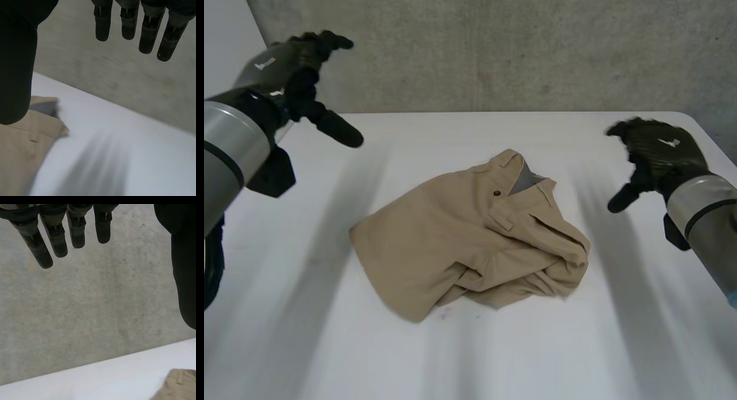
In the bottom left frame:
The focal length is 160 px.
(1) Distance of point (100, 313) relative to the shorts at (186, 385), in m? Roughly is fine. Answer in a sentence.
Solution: The estimated distance from point (100, 313) to the shorts at (186, 385) is 0.40 meters.
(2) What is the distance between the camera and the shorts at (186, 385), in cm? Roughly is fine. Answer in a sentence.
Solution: Seen from the camera, the shorts at (186, 385) lies at a depth of 41 centimeters.
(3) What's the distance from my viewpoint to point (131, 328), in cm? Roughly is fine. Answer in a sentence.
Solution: The camera is separated from point (131, 328) by 73 centimeters.
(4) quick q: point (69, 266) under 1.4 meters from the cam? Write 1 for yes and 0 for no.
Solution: 1
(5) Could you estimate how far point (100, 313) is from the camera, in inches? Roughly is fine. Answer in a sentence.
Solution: Seen from the camera, point (100, 313) lies at a depth of 27 inches.
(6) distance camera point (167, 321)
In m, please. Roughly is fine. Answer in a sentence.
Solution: Looking through the camera, point (167, 321) is about 0.76 meters away.
